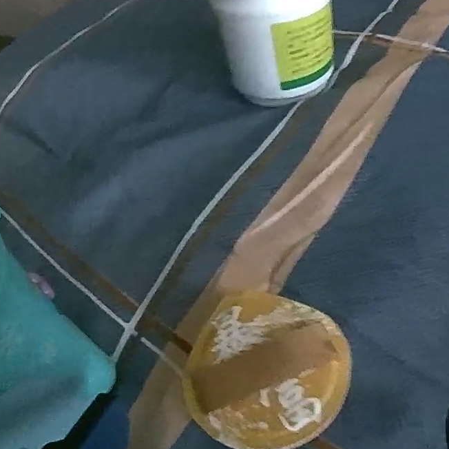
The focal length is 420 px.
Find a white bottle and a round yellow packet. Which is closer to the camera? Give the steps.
White bottle: pixel (273, 7), depth ≈ 15.5 cm
Round yellow packet: pixel (270, 379), depth ≈ 11.8 cm
Compare the depths: 11.8 < 15.5
Closer to the camera: round yellow packet
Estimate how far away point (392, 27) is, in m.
0.224
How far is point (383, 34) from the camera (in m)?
0.220
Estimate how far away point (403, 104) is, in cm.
18.7
